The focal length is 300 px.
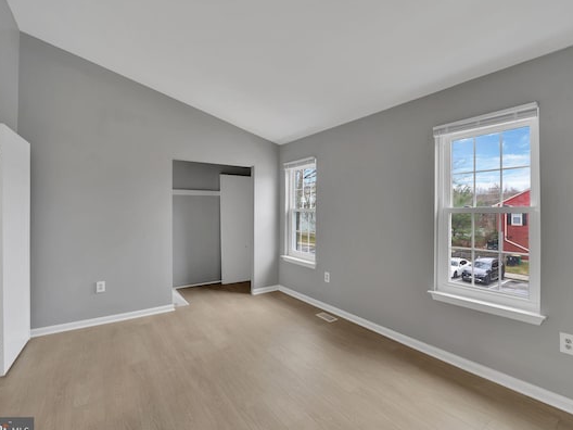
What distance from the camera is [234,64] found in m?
2.98

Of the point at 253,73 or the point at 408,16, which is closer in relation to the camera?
the point at 408,16

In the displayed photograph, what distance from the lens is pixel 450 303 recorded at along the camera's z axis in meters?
2.53

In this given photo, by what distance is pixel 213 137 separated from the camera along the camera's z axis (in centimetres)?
439

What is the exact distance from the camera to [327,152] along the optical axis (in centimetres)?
397

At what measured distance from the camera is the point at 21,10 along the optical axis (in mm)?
2967

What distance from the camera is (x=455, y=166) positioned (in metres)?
2.59

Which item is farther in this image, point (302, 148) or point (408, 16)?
point (302, 148)

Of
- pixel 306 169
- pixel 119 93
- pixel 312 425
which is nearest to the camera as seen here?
pixel 312 425

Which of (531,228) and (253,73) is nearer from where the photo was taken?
(531,228)

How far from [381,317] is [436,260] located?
949 mm

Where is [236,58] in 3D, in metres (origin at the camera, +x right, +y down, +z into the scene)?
(-0.47, -1.49, 2.87)

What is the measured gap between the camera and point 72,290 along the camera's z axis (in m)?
3.60

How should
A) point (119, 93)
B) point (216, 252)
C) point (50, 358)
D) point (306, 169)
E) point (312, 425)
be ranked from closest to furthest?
point (312, 425) → point (50, 358) → point (119, 93) → point (306, 169) → point (216, 252)

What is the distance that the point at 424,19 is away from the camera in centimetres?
190

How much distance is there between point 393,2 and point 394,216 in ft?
6.14

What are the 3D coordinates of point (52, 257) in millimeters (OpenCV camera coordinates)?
(-2554, 466, 3495)

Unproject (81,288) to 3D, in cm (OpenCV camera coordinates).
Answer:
(-234, 84, 365)

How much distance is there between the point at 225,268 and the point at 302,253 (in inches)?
65.5

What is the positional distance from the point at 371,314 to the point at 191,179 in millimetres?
3860

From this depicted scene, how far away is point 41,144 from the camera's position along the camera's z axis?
3.43 meters

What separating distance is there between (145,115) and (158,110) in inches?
7.0

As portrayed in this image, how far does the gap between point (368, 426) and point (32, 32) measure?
15.6 ft
